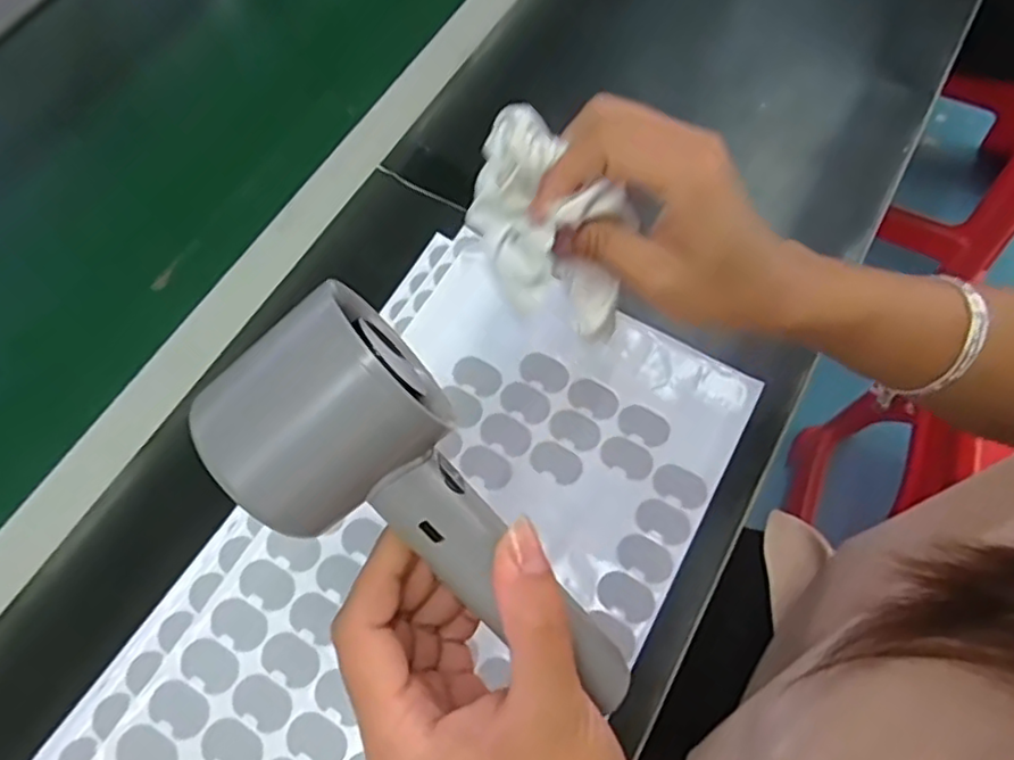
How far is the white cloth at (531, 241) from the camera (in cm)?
30.0
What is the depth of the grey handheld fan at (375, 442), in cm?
21.6
